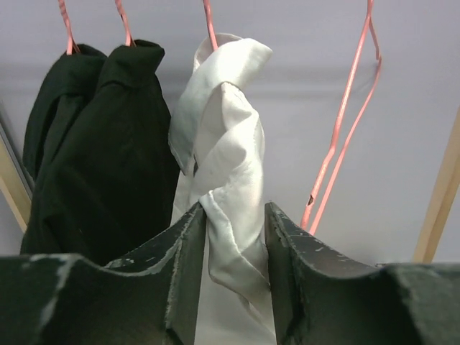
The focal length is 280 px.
Q: Is the gripper lined up with the white shirt @ (213, 168) to within 3 cm?
[a] Yes [b] No
A: [a]
Q: Follow the gripper's pointing line: does it get within 4 cm of the black shirt @ (108, 195)?
[a] No [b] Yes
A: [a]
Q: What's the remaining forward stroke to the white shirt @ (213, 168)?
[a] 2.9 cm [b] 1.5 cm [c] 5.6 cm
A: [b]
